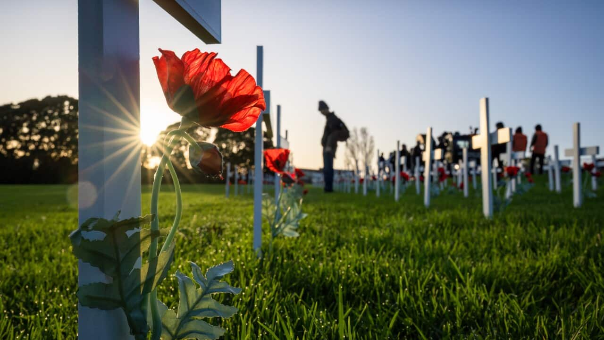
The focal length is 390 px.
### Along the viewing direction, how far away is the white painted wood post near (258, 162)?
61.6 in.

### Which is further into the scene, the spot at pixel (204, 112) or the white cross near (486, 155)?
The white cross near (486, 155) is the more distant one.

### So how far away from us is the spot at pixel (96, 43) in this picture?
Maybe 26.9 in.

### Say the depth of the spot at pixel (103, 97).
Approximately 27.1 in.

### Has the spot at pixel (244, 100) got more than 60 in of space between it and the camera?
no

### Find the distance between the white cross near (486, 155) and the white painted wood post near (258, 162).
Roughly 74.2 in.

